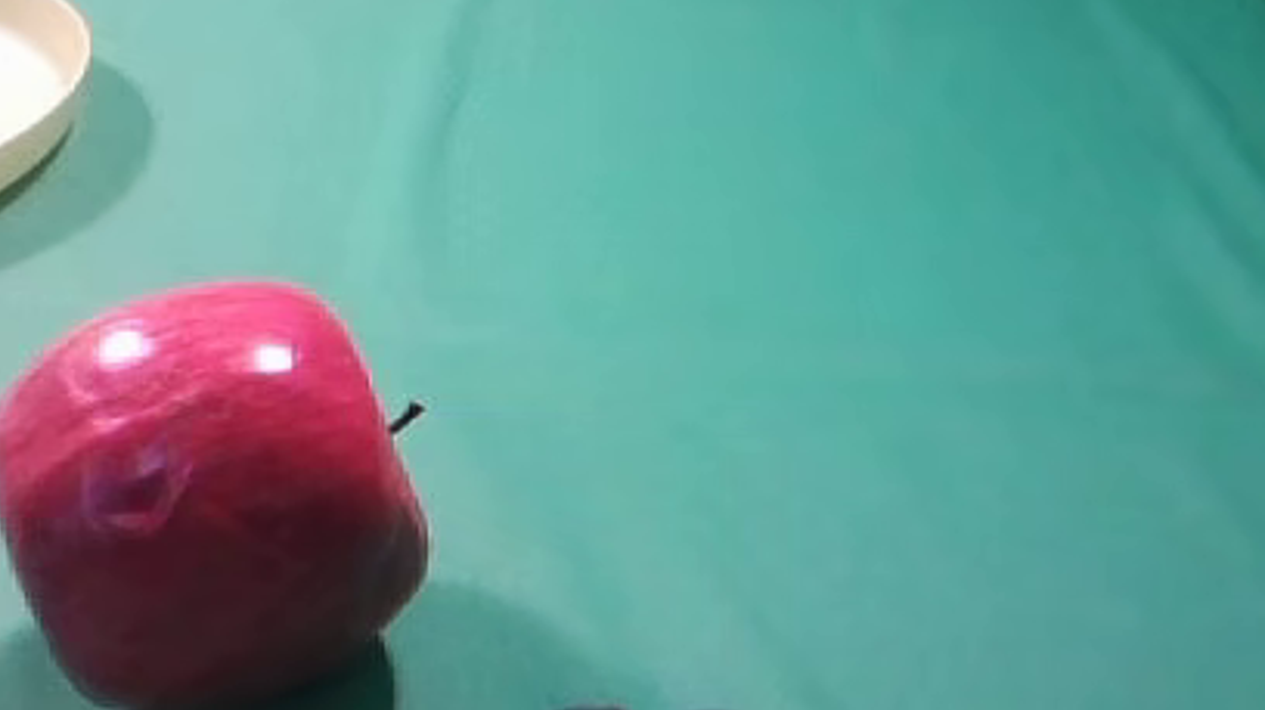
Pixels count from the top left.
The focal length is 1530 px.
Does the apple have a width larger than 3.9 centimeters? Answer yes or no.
Yes.

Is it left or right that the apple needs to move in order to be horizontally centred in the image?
Right.

